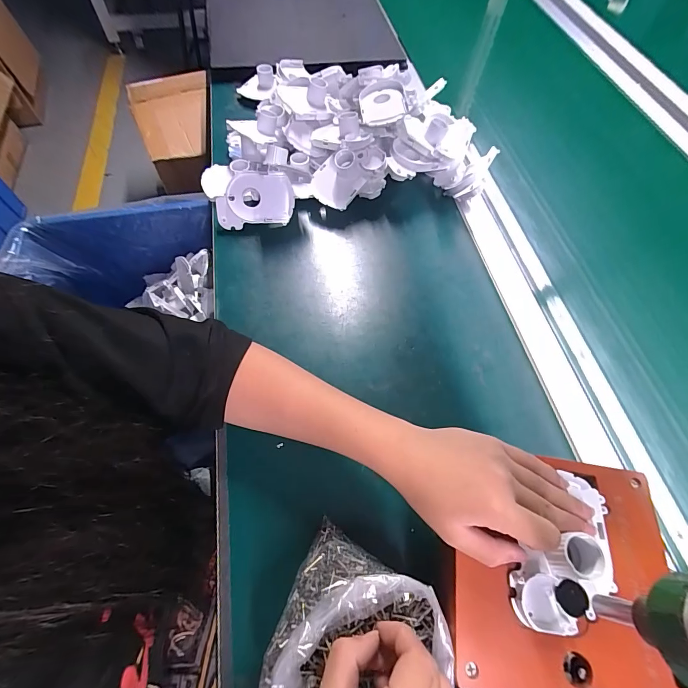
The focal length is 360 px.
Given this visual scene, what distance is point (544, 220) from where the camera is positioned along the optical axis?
0.594 m

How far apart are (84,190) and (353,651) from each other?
209.7cm

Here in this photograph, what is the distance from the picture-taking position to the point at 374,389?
1.280ft

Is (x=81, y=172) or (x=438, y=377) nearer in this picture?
(x=438, y=377)

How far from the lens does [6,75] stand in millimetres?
1261

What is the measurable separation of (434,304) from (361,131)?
10.55 inches

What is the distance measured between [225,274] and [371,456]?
296 millimetres

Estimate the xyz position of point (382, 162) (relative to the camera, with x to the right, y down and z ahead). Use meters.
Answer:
(0.050, -0.237, 0.466)

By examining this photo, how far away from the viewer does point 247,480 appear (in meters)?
0.340

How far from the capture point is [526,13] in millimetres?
944

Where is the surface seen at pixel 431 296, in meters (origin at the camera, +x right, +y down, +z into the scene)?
(0.108, -0.058, 0.442)

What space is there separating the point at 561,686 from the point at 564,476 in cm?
12.7

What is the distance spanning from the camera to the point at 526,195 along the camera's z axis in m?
0.578

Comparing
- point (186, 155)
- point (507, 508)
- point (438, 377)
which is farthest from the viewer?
point (186, 155)

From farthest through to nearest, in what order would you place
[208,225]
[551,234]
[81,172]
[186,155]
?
[81,172] → [186,155] → [208,225] → [551,234]

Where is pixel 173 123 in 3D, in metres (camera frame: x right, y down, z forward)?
(-0.486, -0.628, 1.021)

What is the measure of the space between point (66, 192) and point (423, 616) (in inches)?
83.80

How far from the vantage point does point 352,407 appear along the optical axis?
0.294 metres

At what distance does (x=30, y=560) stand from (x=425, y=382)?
334mm

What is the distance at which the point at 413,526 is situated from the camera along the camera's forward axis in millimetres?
324

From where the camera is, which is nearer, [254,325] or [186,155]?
[254,325]

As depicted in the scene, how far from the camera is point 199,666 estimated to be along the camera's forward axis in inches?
11.19

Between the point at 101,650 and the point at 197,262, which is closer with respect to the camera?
the point at 101,650
